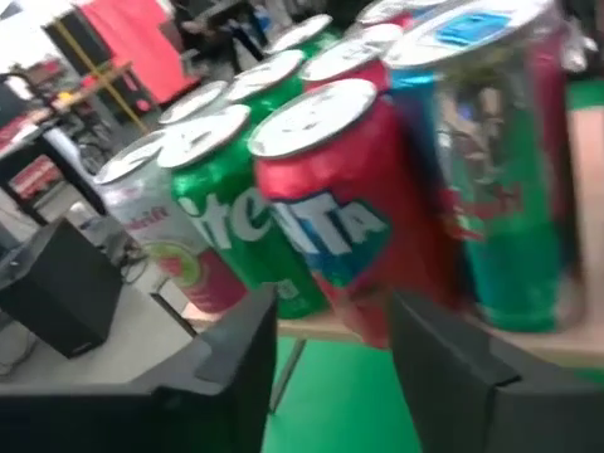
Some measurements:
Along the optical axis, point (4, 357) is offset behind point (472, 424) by 240 centimetres.
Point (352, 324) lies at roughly 21 centimetres from the camera.
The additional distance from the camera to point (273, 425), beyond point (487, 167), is 25 centimetres.
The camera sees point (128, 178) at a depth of 23 centimetres.
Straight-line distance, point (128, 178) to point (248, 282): 9 centimetres.
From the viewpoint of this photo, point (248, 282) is 24 centimetres away.
